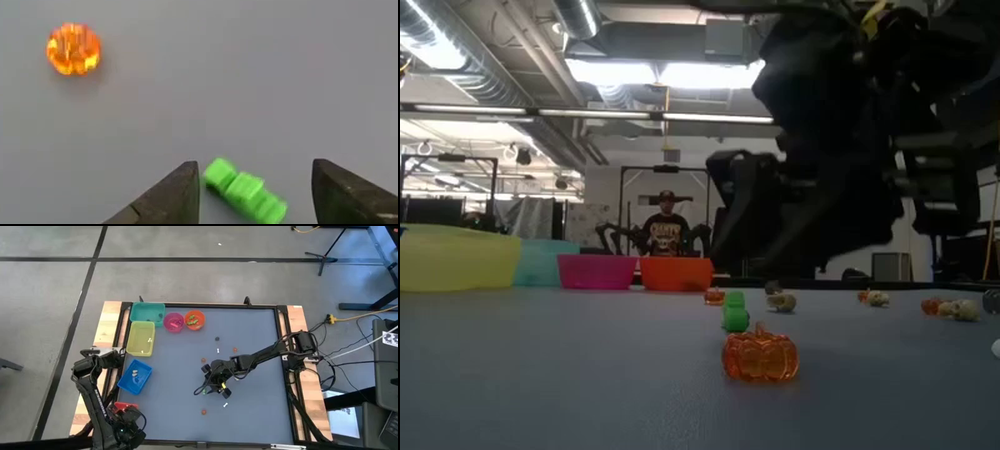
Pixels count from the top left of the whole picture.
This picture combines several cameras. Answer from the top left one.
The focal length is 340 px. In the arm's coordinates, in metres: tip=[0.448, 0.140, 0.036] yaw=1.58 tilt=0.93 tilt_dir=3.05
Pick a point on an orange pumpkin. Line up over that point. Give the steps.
Orange pumpkin: pixel (74, 50)
Going straight down, the gripper lands at: (243, 196)
Gap right in the picture: about -0.074 m
Gap up in the picture: about 0.064 m
Picture right, in the arm's axes = (cos(yaw), sin(yaw)) = (cos(1.58), sin(1.58)) = (-0.009, 1.000)
Picture up, in the arm's axes = (-sin(yaw), cos(yaw)) = (-1.000, -0.009)
Move = gap right * picture right + gap up * picture up = -0.074 * (-0.009, 1.000) + 0.064 * (-1.000, -0.009) = (-0.063, -0.075) m
Goal = tip + move = (0.448, 0.140) + (-0.063, -0.075) = (0.385, 0.065) m
Length of the move = sqrt((-0.063)^2 + (-0.075)^2) = 0.098 m
Lined up before the move (within 0.02 m)? 0.098 >= 0.02, so no
